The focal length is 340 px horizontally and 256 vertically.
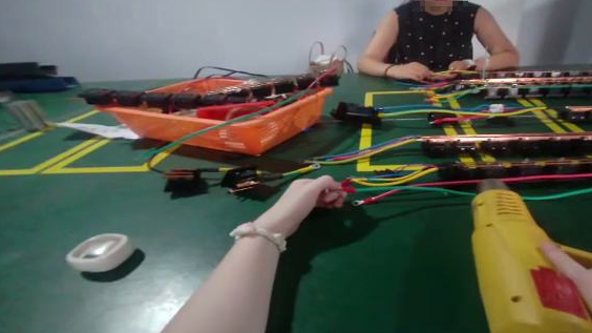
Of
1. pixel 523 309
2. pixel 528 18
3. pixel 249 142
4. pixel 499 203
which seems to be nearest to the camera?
pixel 523 309

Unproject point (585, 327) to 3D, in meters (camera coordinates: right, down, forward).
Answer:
(0.180, 0.136, 0.179)

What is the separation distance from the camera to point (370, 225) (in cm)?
40.6

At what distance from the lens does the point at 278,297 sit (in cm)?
32.7

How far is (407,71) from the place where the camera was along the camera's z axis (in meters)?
0.997

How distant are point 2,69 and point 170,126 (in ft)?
3.391

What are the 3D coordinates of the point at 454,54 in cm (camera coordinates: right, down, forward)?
(61.2, -58.5, 120.1)

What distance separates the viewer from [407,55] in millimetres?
1249

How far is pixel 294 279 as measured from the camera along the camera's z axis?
1.132 ft

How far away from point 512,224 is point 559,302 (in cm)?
9.9

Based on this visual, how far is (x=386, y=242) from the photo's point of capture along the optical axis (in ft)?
1.217

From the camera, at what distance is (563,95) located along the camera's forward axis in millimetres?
724

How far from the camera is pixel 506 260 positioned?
0.801 ft

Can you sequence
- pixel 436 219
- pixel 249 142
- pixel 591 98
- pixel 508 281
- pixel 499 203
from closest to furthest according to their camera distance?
pixel 508 281 → pixel 499 203 → pixel 436 219 → pixel 249 142 → pixel 591 98

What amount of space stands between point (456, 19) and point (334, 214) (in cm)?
119.4

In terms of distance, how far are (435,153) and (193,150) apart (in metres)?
0.474

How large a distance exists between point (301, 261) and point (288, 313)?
7.1 cm

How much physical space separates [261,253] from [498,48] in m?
1.273

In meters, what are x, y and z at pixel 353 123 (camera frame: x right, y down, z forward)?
(0.131, -0.131, 0.752)

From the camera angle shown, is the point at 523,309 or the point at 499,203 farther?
the point at 499,203

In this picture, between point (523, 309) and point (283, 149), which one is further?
point (283, 149)

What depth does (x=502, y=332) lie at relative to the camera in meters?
0.210

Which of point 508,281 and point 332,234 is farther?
point 332,234
